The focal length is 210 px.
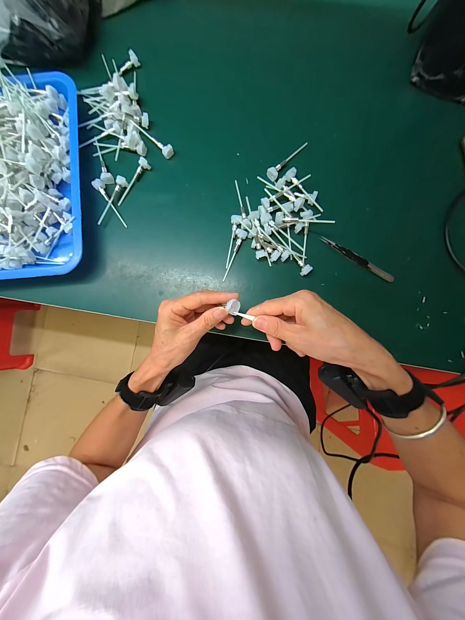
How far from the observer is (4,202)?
31.8 centimetres

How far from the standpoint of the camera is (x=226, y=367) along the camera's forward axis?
1.571 ft

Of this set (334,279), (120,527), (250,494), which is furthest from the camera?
(334,279)

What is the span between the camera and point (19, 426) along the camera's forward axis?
112.0 centimetres

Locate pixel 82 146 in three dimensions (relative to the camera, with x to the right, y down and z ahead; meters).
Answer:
(-0.258, -0.281, 0.358)

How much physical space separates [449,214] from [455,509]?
0.40 meters

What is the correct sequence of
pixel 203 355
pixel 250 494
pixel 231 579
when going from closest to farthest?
pixel 231 579, pixel 250 494, pixel 203 355

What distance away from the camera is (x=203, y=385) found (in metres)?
0.40

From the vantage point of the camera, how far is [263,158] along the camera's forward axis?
0.35 meters

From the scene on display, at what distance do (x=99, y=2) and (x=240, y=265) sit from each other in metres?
0.56

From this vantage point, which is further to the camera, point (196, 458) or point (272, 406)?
point (272, 406)

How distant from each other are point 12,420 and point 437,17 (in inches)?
78.97

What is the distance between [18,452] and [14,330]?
655mm

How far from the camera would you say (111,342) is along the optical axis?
1.25 m

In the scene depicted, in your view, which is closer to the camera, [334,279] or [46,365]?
[334,279]

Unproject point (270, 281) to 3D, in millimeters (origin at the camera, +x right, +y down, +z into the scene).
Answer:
(62, -46, 341)

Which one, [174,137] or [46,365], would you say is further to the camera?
[46,365]

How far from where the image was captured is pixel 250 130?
365 millimetres

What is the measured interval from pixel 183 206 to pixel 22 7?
0.36m

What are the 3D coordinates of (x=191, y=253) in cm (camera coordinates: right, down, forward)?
(-6.8, -9.4, 34.8)

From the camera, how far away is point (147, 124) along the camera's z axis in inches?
13.96

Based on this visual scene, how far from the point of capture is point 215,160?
0.36m

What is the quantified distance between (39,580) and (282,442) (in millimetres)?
225
